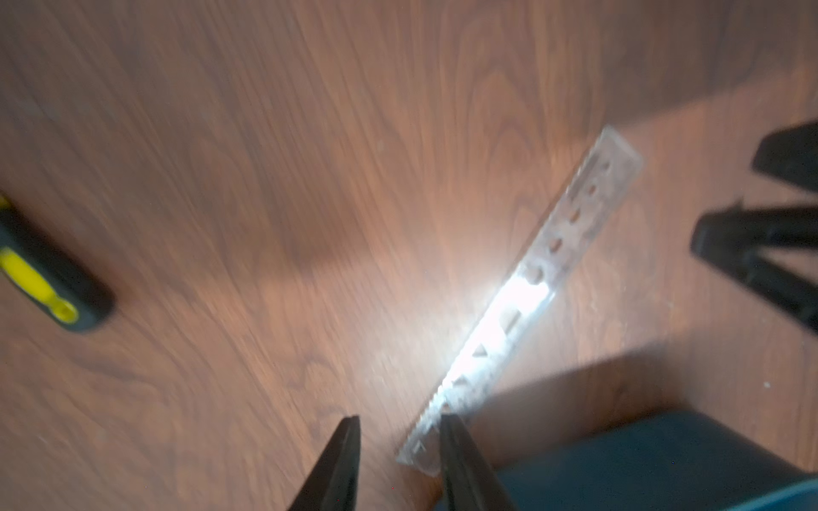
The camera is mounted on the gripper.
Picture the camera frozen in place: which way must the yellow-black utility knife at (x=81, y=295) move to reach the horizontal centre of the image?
right
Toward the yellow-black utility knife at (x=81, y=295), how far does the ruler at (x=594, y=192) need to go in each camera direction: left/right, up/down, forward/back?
left by 9.8 inches / down by 1.9 inches / back by 1.3 inches
